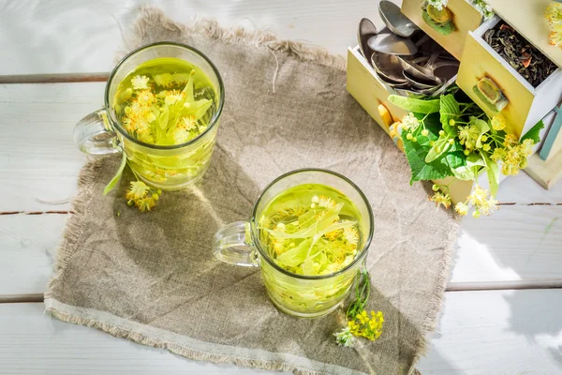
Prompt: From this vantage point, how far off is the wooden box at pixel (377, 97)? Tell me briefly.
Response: The wooden box at pixel (377, 97) sits about 87.4 centimetres away.

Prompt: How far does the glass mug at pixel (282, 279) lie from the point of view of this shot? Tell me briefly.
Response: Roughly 79.1 centimetres.

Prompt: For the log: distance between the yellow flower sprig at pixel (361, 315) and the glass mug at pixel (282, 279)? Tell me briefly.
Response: My estimate is 8.3 centimetres.

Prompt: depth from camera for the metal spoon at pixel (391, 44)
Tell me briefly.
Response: Roughly 84.9 centimetres from the viewpoint.

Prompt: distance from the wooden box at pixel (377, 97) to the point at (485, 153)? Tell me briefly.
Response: ~9.7 centimetres

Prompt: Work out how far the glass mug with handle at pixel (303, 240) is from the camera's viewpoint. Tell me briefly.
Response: The depth is 80.6 centimetres.

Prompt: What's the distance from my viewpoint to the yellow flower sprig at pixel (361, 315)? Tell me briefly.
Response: Estimated at 84.5 centimetres.

